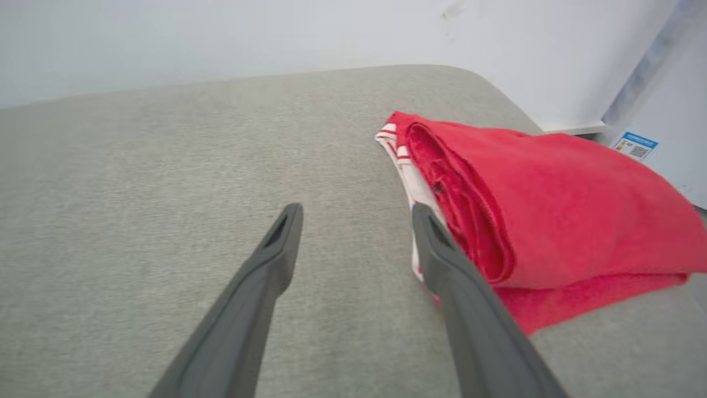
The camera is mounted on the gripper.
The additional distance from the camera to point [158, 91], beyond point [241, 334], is 27.6 cm.
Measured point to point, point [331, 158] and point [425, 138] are 8.0 cm apart.
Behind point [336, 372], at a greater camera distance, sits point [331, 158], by 9.6 cm.
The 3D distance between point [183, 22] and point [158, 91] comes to 20.5 cm.
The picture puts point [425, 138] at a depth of 20.3 cm.
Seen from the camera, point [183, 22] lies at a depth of 44.9 cm.
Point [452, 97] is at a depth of 31.6 cm.
